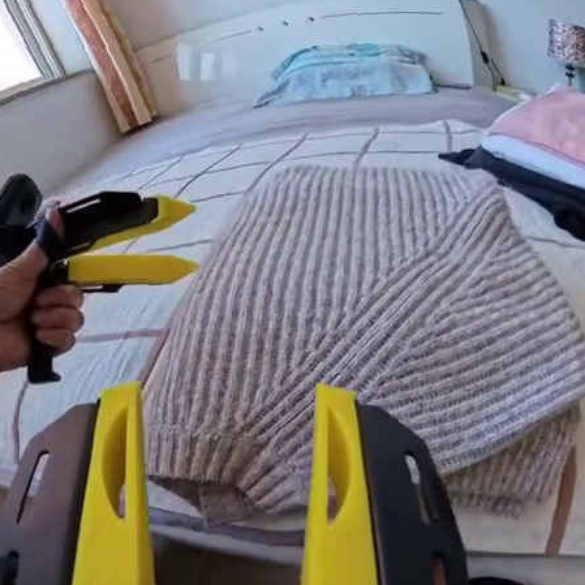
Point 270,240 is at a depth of 29.7 cm.
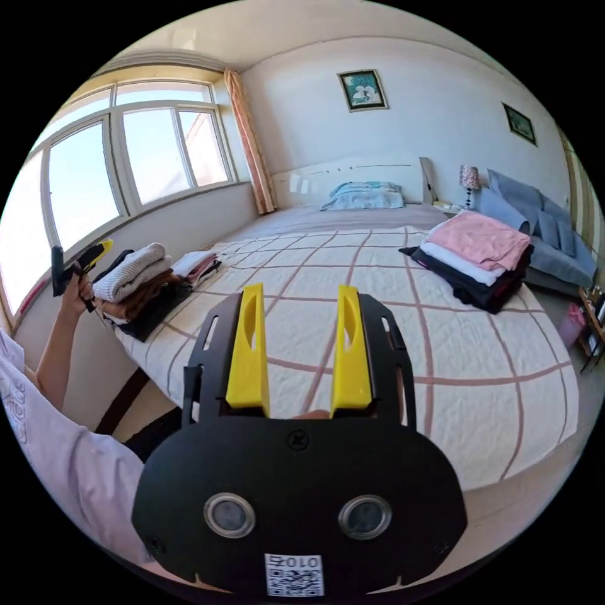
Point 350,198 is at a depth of 151.4 cm.
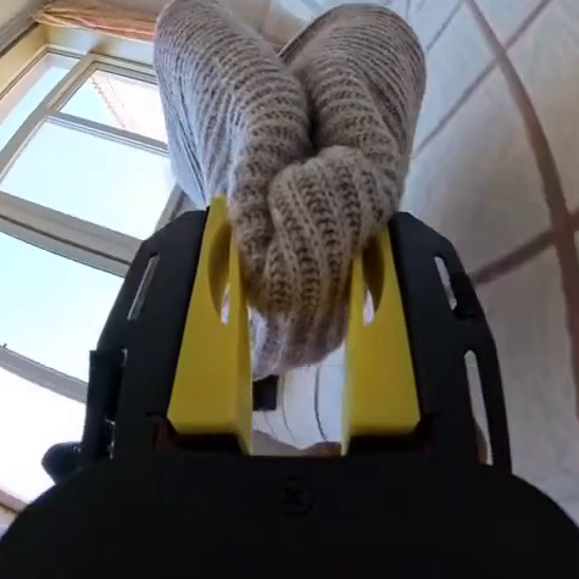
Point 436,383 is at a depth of 6.8 cm.
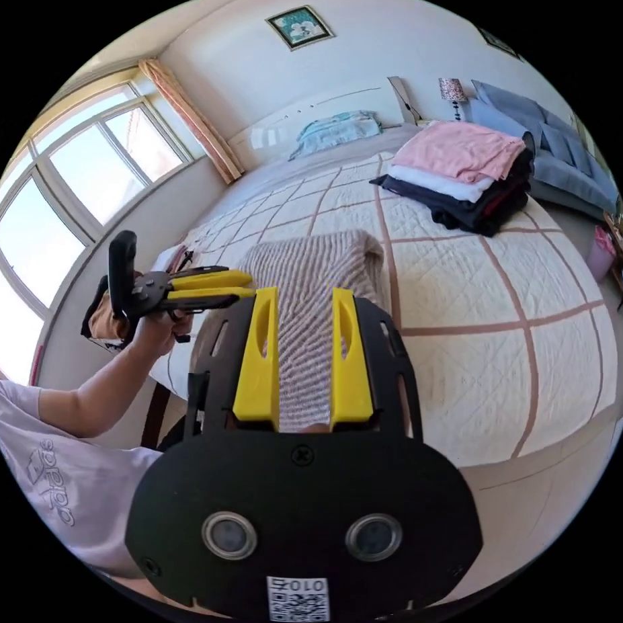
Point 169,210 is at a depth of 127.0 cm.
